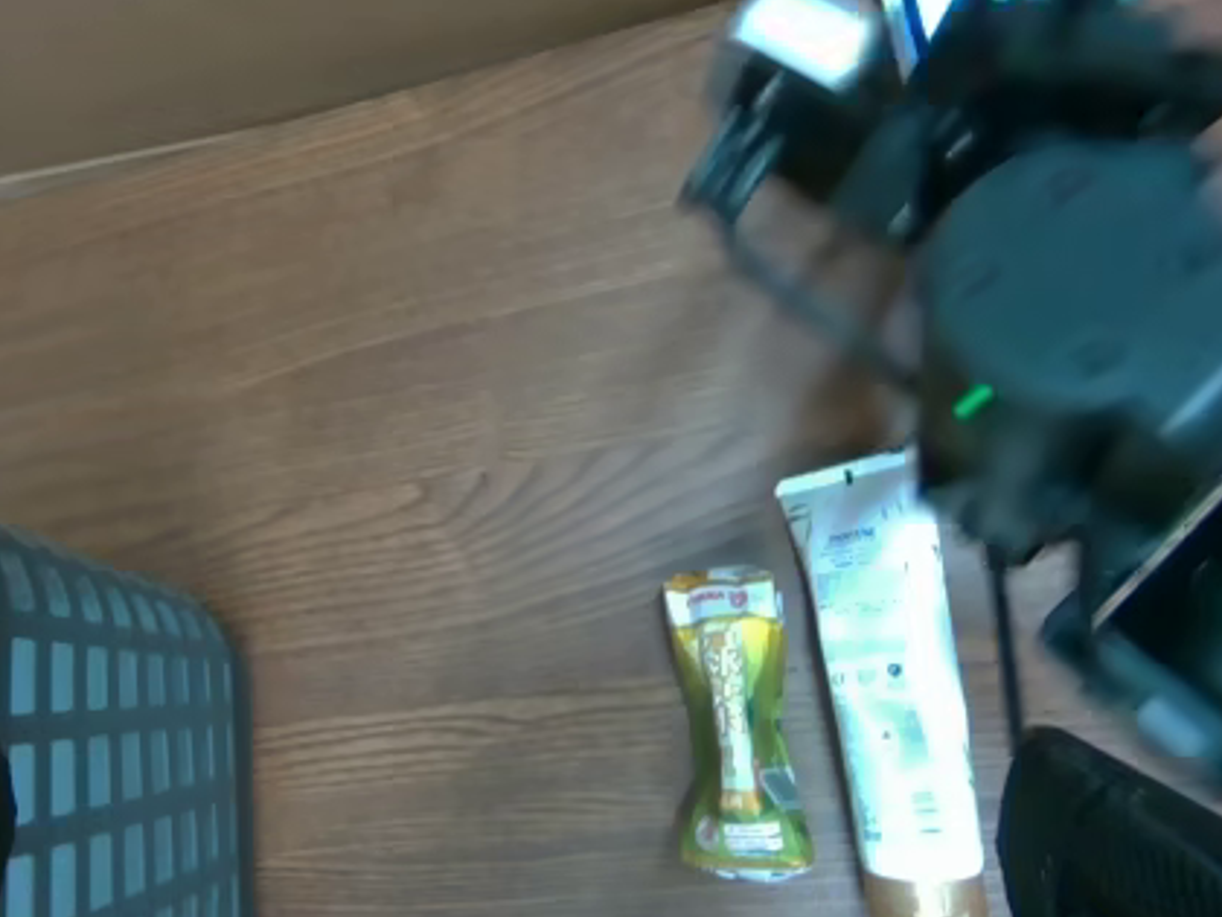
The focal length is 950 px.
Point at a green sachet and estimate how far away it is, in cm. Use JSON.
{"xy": [737, 729], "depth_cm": 40.7}
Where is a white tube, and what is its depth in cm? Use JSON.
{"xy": [891, 705], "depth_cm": 41.1}
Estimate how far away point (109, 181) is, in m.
0.645
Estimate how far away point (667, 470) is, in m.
0.501
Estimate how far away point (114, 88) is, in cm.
61.4
